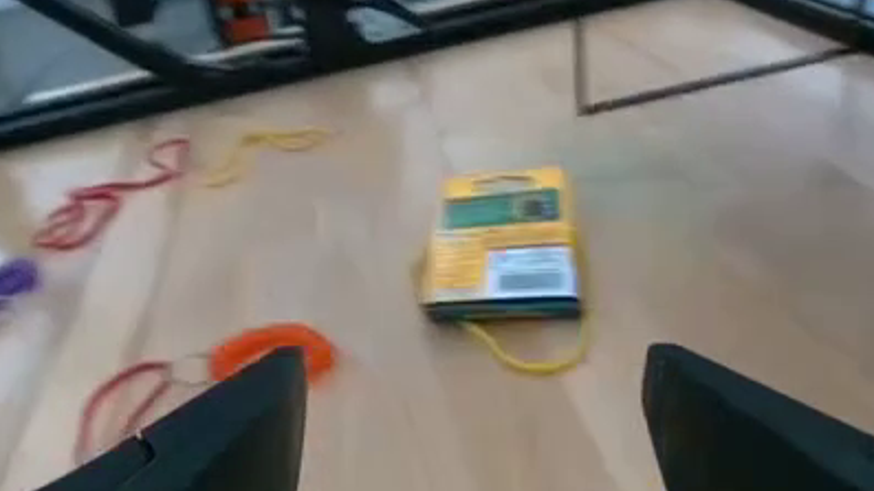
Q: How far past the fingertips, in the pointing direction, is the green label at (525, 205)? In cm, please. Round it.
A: 27
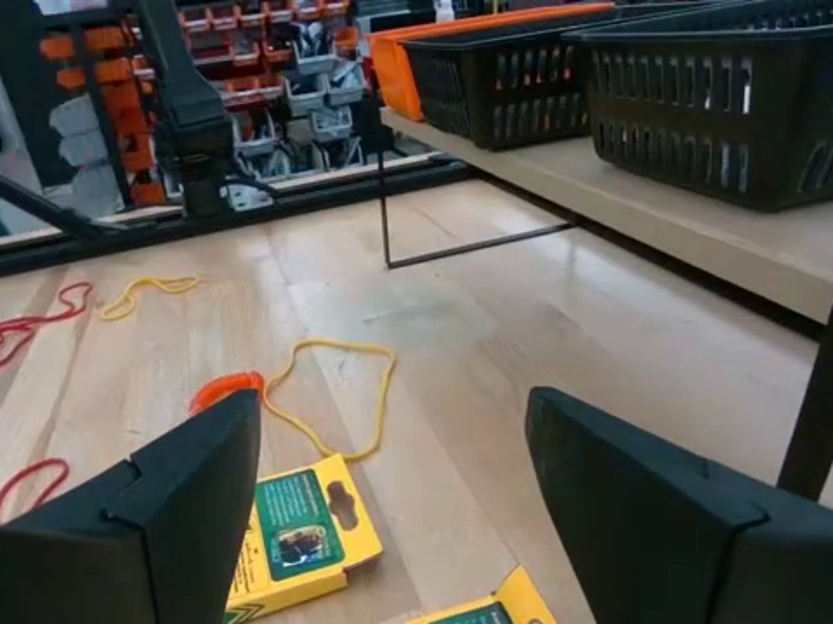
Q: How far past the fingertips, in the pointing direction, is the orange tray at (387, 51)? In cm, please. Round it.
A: 33
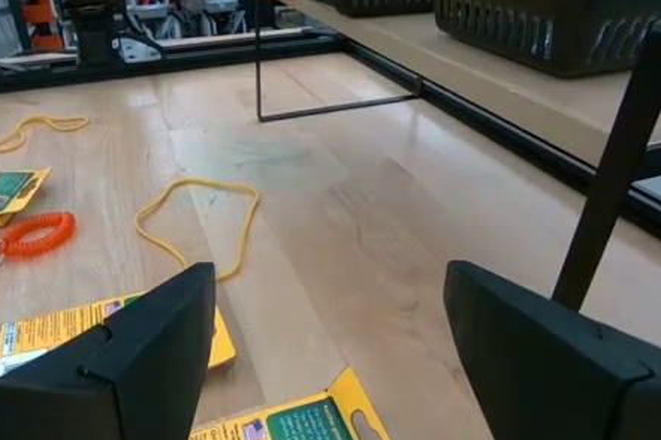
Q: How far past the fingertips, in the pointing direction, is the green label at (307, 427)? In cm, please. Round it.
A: 7
